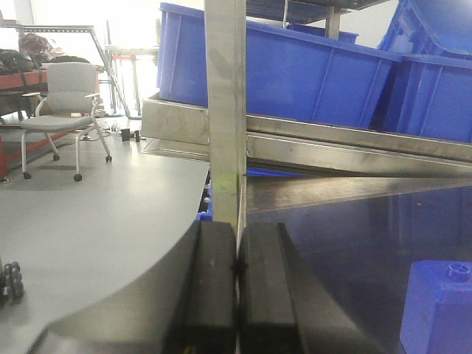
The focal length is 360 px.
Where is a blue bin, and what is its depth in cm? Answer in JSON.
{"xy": [430, 105], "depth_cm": 66.5}
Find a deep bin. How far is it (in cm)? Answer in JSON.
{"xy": [423, 27], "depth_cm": 69.3}
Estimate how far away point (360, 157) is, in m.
0.64
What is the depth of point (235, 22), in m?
0.55
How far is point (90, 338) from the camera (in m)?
0.06
